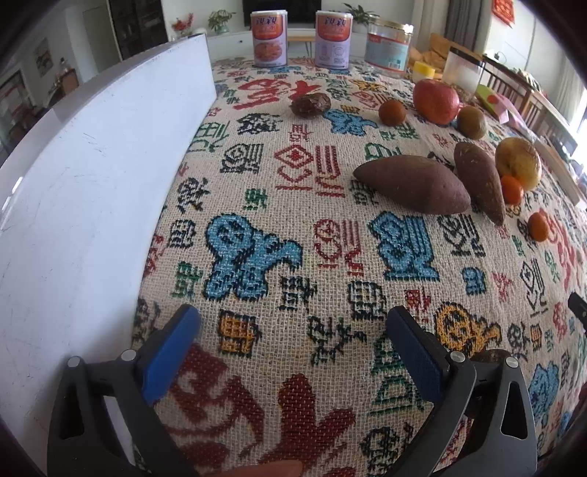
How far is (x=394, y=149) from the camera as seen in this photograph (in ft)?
0.603

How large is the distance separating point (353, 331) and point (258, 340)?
48mm

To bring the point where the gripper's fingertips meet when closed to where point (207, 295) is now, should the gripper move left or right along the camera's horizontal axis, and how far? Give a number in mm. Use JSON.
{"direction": "left", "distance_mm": 45}

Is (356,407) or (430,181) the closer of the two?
(356,407)

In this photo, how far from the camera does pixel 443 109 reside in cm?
19.3

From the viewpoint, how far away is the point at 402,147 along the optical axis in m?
0.187

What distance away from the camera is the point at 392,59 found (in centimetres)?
28.4

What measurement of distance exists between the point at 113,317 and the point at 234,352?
0.225ft

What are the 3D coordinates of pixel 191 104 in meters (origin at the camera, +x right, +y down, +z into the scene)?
(-0.098, -0.137, 0.178)

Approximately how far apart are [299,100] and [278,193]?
112 mm

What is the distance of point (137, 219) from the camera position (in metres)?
0.117

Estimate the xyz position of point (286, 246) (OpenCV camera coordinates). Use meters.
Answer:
(-0.002, 0.002, 0.133)

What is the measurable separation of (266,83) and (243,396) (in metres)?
0.361

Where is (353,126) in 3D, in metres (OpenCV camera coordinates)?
(0.064, -0.118, 0.202)

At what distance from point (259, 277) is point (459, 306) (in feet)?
0.409

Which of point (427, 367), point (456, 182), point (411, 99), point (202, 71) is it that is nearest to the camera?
point (427, 367)

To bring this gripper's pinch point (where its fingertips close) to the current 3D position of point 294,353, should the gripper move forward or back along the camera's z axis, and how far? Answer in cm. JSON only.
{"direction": "back", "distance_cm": 2.9}

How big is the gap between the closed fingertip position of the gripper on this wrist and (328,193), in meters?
0.078

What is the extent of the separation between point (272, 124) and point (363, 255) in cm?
15.8

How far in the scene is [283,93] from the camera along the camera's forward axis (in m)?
0.248

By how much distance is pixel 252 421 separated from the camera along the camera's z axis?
8.3 cm

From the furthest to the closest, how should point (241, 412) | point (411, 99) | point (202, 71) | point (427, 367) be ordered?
point (411, 99)
point (202, 71)
point (241, 412)
point (427, 367)

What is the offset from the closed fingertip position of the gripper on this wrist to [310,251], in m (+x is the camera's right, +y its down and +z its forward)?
(0.012, -0.030, 0.000)

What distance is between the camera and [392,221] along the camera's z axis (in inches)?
5.56

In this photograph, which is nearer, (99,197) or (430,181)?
(99,197)

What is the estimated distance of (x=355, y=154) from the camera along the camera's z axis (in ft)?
0.582

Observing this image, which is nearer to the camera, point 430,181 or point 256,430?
point 256,430
